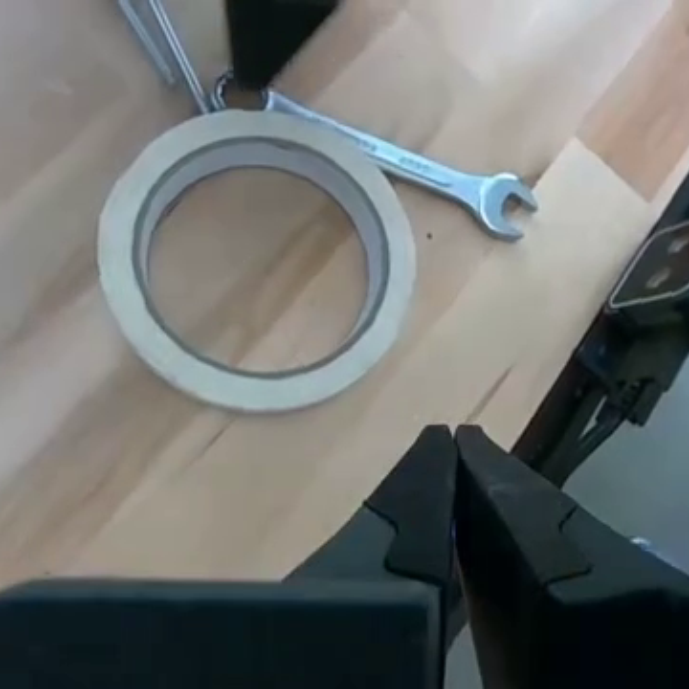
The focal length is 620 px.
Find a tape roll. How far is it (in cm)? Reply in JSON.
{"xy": [232, 140], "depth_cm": 20.5}
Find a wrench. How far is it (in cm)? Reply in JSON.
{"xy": [479, 192], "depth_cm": 24.4}
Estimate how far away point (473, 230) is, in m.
0.245
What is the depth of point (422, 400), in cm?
22.7
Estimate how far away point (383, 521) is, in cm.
7.0
